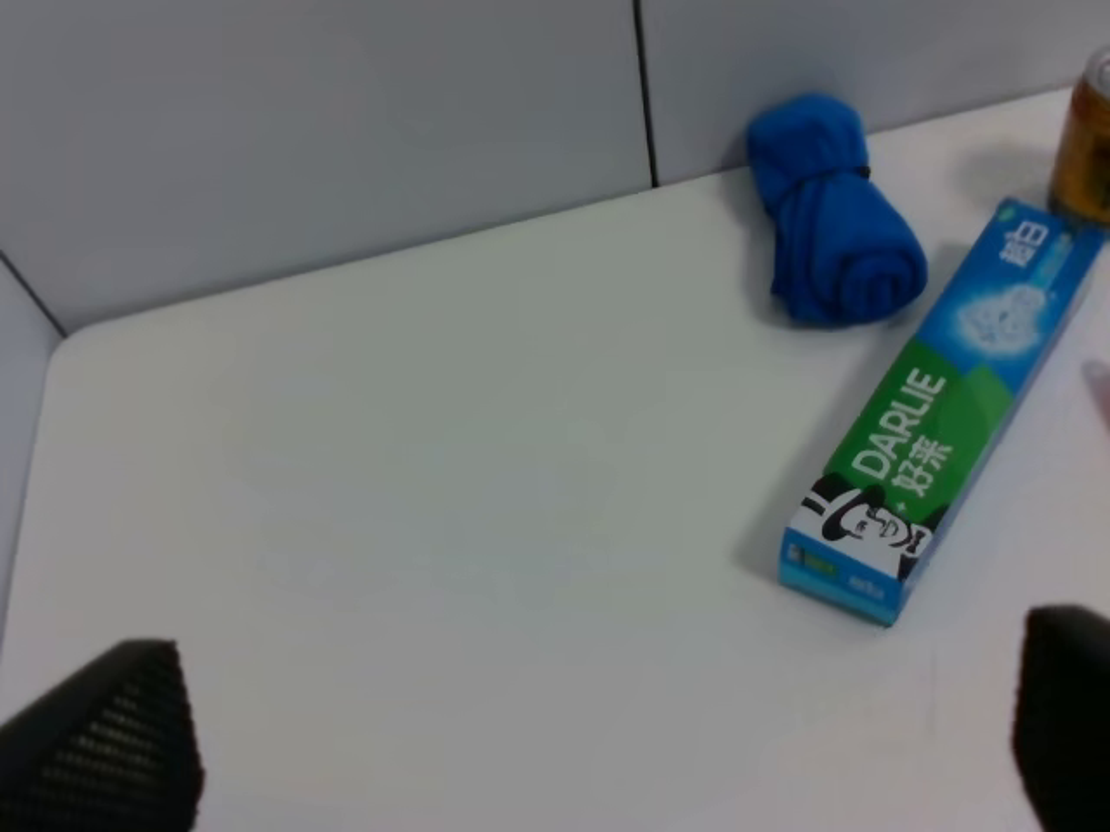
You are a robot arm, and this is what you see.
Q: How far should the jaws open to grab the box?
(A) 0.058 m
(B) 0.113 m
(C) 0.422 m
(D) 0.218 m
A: A
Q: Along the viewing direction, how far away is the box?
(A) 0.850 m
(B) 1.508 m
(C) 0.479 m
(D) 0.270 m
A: C
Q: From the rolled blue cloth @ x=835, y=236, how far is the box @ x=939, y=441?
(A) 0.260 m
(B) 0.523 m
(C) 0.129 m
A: C
